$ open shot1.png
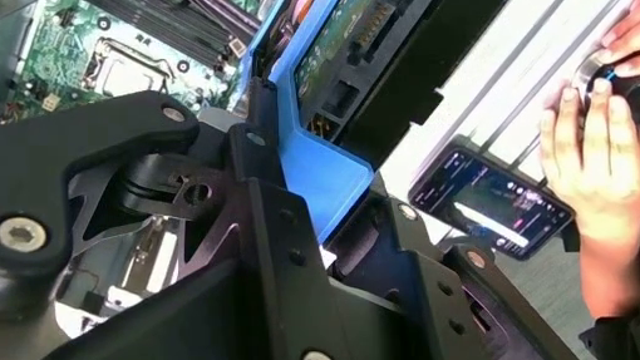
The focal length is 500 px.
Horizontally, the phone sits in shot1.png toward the right.
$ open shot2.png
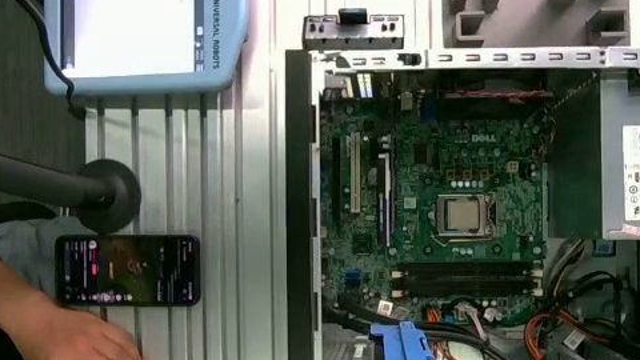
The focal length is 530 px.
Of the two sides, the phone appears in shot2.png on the left.
